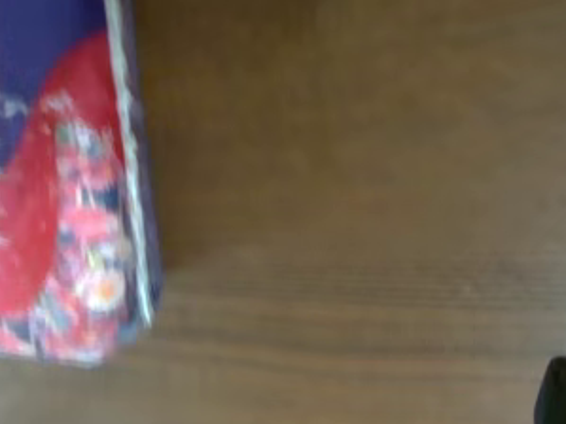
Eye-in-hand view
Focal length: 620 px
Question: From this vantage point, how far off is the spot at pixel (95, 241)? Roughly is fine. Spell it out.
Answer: Sixteen centimetres.

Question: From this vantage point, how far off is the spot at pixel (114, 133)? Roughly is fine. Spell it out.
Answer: Sixteen centimetres.

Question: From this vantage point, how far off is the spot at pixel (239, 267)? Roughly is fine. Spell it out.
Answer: Twenty-two centimetres.

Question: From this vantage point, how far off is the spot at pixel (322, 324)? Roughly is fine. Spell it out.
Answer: Twenty-two centimetres.

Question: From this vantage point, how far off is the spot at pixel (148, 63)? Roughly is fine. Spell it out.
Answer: Twenty centimetres.

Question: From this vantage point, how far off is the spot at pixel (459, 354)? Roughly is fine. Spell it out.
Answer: Twenty centimetres.

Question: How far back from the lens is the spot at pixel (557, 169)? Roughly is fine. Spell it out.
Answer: Eighteen centimetres.

